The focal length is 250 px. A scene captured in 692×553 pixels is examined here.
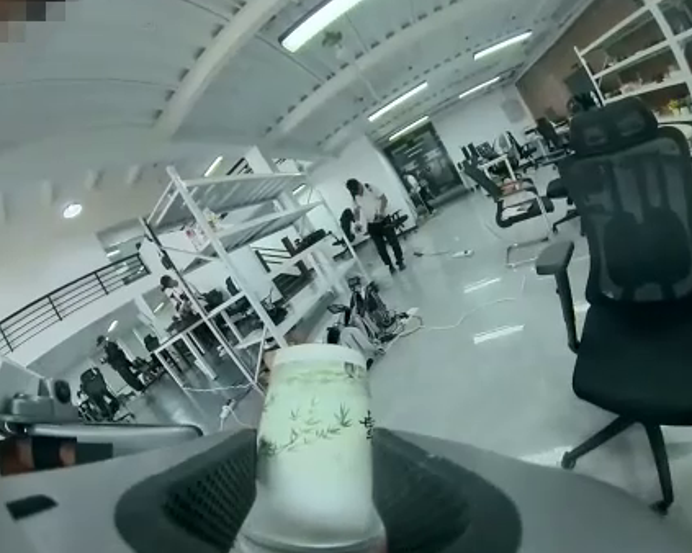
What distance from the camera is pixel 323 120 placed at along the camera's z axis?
4.220 meters

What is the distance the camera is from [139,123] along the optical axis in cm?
166.3

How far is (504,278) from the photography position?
1998 mm

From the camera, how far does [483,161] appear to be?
4864mm

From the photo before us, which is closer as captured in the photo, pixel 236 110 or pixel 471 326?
pixel 471 326

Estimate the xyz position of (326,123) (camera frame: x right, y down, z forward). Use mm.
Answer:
(-310, -2912, 4415)

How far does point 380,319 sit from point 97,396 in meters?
4.686

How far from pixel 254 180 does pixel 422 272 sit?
2.270m

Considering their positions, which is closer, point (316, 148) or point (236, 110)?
point (236, 110)

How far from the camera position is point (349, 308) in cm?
212.0

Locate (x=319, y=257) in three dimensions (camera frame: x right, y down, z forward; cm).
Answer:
(-35.0, -25.8, 334.2)

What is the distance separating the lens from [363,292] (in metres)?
2.440

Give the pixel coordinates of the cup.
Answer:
[314,440]

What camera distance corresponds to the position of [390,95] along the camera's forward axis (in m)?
4.516

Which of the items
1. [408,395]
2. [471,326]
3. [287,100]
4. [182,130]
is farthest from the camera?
[287,100]

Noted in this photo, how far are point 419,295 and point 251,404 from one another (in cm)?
197.0

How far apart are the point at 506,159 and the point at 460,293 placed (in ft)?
12.872

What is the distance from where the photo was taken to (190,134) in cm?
222.8
